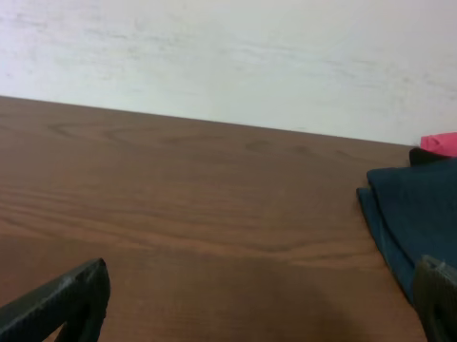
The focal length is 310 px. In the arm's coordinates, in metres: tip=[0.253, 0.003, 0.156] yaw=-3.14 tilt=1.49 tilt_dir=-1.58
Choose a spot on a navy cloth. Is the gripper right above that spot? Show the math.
Navy cloth: pixel (452, 212)
Where the gripper would land: below the picture
Offset right in the picture: about 0.252 m
Offset up in the picture: about 0.242 m
Picture right, in the arm's axes = (cos(yaw), sin(yaw)) = (cos(-3.14), sin(-3.14)) = (-1.000, -0.002)
Picture up, in the arm's axes = (-sin(yaw), cos(yaw)) = (0.002, -1.000)
Move = offset right * picture right + offset up * picture up = 0.252 * (-1.000, -0.002) + 0.242 * (0.002, -1.000) = (-0.252, -0.243) m
New position = tip + move = (0.253, 0.003) + (-0.252, -0.243) = (0.001, -0.240) m
Length of the move = sqrt((-0.252)^2 + (-0.243)^2) = 0.350 m
Lined up (within 0.02 m)? 0.350 >= 0.02, so no
